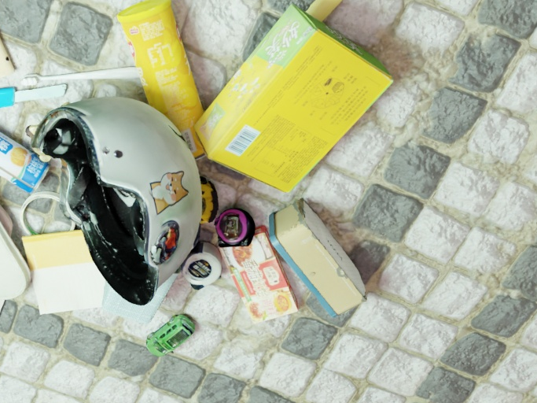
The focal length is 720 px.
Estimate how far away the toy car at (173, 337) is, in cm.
117.6
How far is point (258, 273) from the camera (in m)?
1.098
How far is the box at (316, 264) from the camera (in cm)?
105.0
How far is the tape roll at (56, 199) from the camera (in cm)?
110.2
